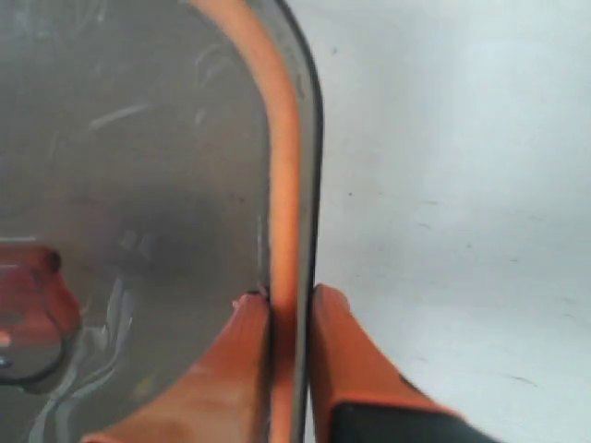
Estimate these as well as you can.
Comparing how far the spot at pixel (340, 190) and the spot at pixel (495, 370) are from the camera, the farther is the spot at pixel (495, 370).
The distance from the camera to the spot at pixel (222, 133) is 13.8 cm.
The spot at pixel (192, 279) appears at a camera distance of 15.8 cm.
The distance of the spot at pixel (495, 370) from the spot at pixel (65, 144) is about 19.2 cm.
